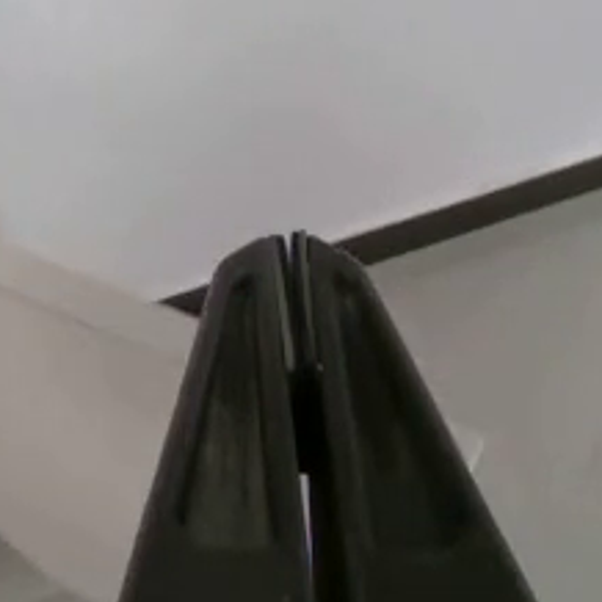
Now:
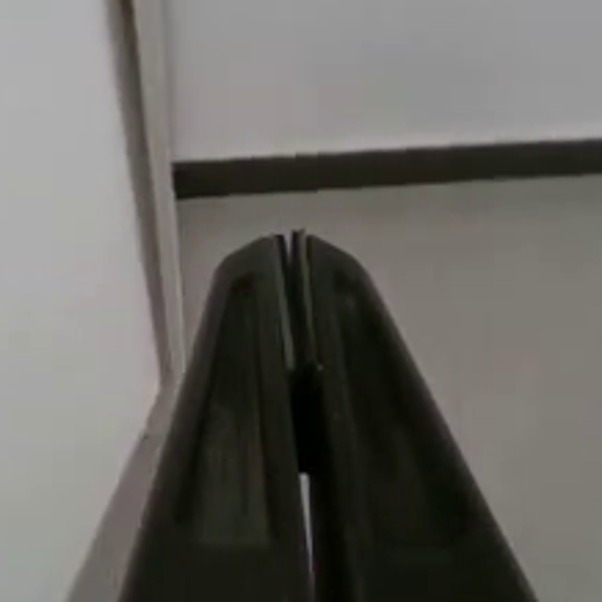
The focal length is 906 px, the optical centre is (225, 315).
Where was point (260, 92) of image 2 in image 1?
[104, 258]
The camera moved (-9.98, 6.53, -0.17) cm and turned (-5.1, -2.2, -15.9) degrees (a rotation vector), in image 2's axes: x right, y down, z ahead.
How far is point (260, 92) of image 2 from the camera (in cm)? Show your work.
In image 1: (104, 258)
Lens distortion: small
Corrected for the turn = (104, 258) rotated by (5.1, 2.2, 15.9) degrees = (169, 151)
Disparity in x = 169 - 260 = -91 px
Pixels from centre = 169 - 225 = -56 px
Depth = (focal length × move right - pixels from centre × move ahead) / disparity = (906 × (-9.98) - (-56) × (-0.17)) / (-91) = (-9041.88 - 9.52) / (-91) = -9051.4 / (-91) = 99.5 cm
